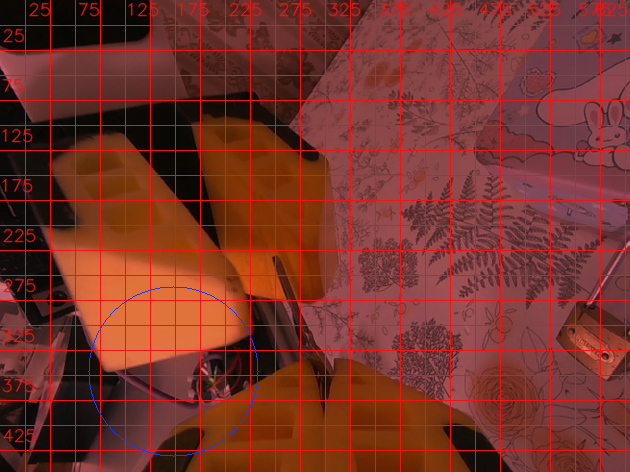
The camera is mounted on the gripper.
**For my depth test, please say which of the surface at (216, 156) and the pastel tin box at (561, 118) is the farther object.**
the pastel tin box at (561, 118)

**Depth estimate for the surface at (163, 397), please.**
0.390 meters

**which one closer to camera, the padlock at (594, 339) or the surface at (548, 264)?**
the padlock at (594, 339)

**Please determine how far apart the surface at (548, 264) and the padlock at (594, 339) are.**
0.059 meters

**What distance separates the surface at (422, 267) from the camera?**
0.303 meters

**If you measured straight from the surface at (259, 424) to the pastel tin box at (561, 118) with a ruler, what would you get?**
0.191 meters

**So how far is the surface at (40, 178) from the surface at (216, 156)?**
0.041 meters

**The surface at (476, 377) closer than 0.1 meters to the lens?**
no

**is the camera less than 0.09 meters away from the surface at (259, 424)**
yes

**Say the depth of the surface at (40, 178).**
0.084 meters

